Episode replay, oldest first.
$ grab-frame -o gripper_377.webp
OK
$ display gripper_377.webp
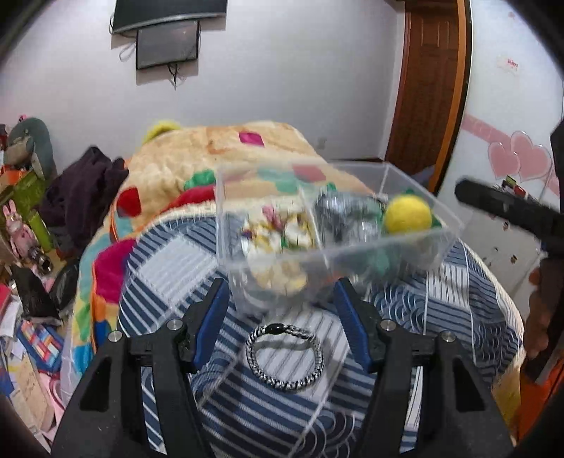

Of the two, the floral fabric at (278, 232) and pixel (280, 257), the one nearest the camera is pixel (280, 257).
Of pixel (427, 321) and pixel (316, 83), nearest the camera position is pixel (427, 321).
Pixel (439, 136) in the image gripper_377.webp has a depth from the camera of 1.416 m.
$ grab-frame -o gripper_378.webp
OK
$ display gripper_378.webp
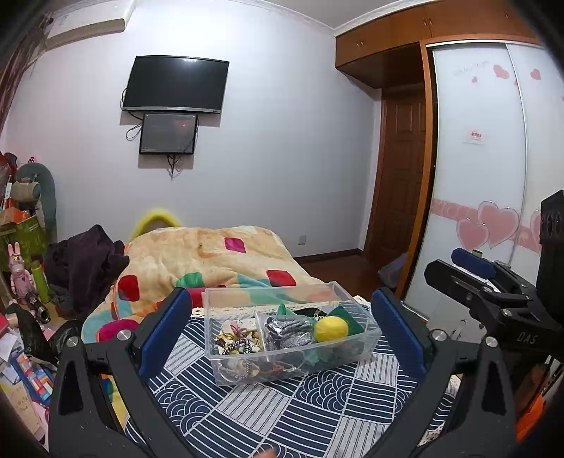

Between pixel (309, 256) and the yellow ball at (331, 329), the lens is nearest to the yellow ball at (331, 329).
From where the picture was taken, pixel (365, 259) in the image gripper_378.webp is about 2.364 m away.
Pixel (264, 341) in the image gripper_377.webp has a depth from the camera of 0.155 m.
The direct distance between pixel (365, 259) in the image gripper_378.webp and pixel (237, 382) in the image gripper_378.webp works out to 2.373 m.
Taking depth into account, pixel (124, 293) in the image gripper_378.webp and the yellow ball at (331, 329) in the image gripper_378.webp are 0.606 m apart.
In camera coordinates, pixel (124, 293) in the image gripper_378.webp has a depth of 0.511 m.
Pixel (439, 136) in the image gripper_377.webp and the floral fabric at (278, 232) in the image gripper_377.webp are 2.027 m apart.
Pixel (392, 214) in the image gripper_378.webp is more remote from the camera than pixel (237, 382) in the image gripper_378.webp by 1.808 m.
